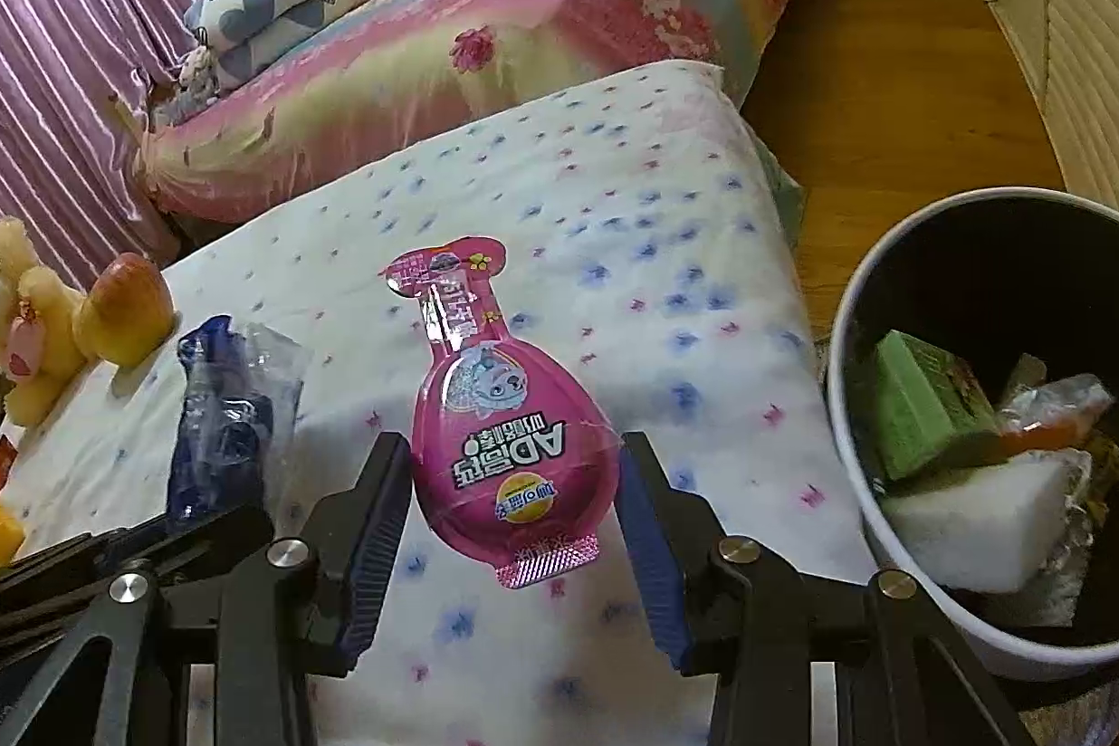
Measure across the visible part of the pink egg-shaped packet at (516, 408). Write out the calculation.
Actual span ≈ 3.8 cm
Endpoints: (412, 424), (590, 397)
Span in pixels = √((590 − 412)² + (424 − 397)²) = 180 px
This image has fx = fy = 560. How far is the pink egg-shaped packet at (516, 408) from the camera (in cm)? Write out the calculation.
Depth = focal length × actual span ÷ span in pixels = 560 × 3.8 ÷ 180 = 11.8 cm
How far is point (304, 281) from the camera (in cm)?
34.1
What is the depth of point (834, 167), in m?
0.89
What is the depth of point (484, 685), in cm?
12.6
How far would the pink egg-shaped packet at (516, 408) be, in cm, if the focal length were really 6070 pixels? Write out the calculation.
Depth = focal length × actual span ÷ span in pixels = 6070 × 3.8 ÷ 180 = 128.1 cm
